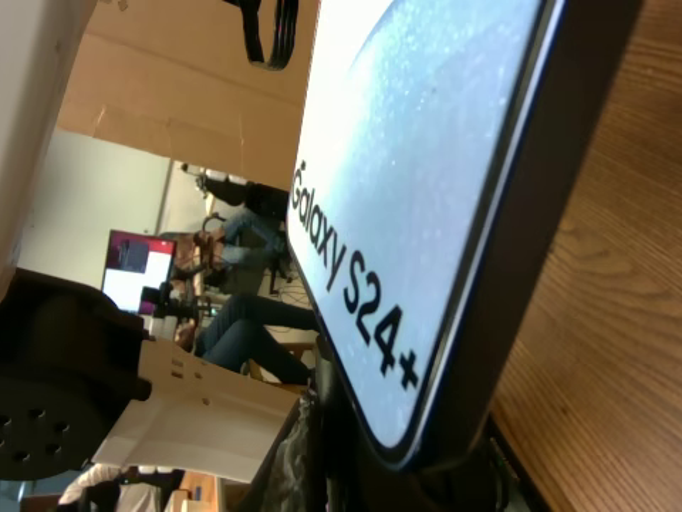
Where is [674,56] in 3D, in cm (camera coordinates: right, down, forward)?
(26.6, -16.0, 35.9)

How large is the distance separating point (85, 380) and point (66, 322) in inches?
1.59

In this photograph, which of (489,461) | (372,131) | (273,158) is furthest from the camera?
(273,158)

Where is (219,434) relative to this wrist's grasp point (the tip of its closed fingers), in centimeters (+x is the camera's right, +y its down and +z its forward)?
(-7.5, 7.4, 18.7)

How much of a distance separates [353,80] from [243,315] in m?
2.07

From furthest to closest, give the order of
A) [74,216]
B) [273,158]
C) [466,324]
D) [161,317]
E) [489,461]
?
[74,216]
[161,317]
[273,158]
[489,461]
[466,324]

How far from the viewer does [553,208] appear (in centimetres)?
3.8

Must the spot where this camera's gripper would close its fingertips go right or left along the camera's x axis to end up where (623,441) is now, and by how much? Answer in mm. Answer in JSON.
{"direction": "right", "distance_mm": 213}

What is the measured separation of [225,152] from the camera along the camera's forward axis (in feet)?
2.46

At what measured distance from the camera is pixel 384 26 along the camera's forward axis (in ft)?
0.21

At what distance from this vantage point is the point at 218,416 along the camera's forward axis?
28.0cm

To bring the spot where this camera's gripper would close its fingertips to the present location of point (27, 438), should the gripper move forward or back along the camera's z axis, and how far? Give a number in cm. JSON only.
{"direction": "forward", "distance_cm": 12.2}

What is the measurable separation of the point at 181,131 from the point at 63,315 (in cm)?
52.2

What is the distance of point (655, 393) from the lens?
32.8 cm

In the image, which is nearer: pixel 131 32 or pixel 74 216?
pixel 131 32

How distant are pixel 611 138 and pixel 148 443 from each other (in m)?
0.43

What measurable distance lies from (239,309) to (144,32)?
1.55 meters

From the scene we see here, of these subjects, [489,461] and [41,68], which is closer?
[41,68]

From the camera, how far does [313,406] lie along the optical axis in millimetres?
83

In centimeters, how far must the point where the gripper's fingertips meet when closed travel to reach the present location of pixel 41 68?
17.1

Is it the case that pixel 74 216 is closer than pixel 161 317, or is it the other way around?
pixel 161 317

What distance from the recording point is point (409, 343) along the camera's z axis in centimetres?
4.9

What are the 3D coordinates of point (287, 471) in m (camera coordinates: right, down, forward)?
(-0.007, 0.030, 0.064)

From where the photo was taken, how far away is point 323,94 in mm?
89

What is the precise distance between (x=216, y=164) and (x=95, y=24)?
0.25 m

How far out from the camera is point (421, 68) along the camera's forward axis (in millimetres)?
51

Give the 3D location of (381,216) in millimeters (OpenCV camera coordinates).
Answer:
(5, -5, 58)
